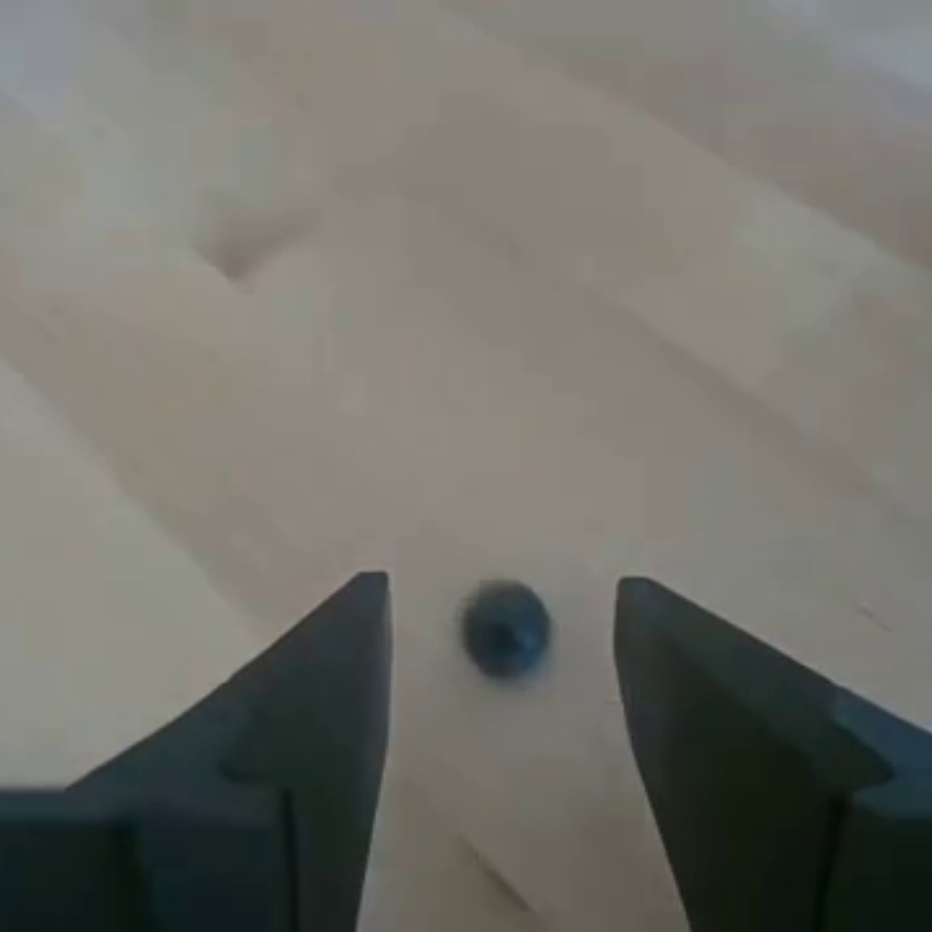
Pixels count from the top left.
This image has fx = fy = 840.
Edge to edge, how wide is the small dark berry at (508,630)? Answer in a sentence.
I'd estimate 0.6 in.
